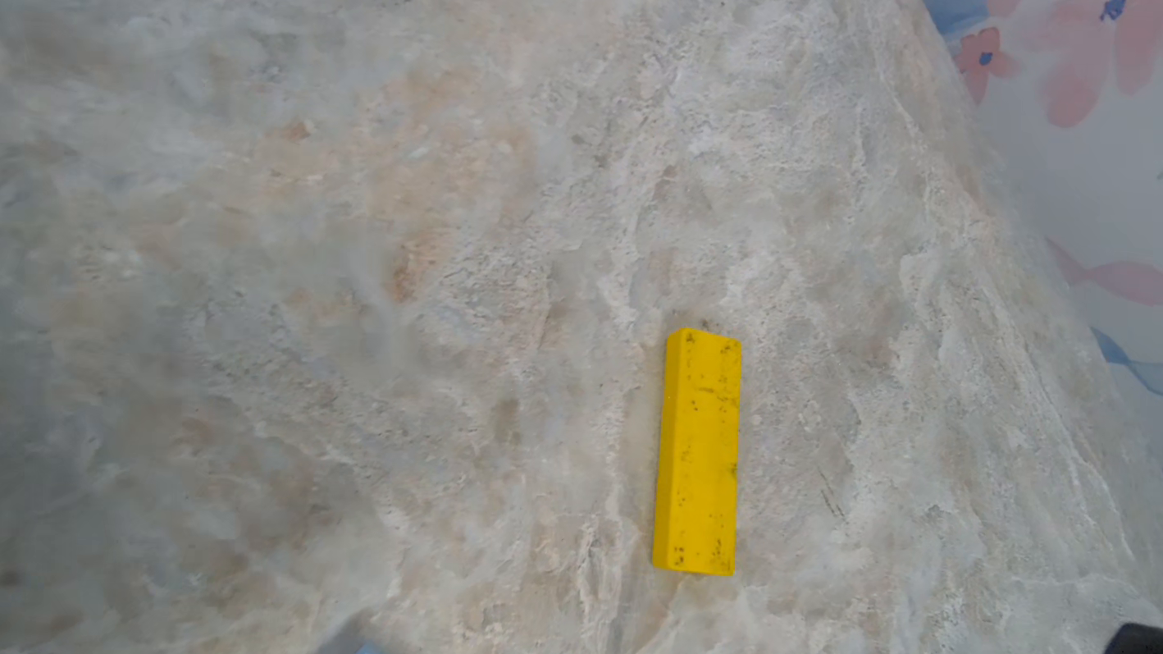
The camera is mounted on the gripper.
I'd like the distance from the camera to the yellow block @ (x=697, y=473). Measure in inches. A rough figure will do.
9in
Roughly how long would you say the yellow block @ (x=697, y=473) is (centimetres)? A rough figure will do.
9cm
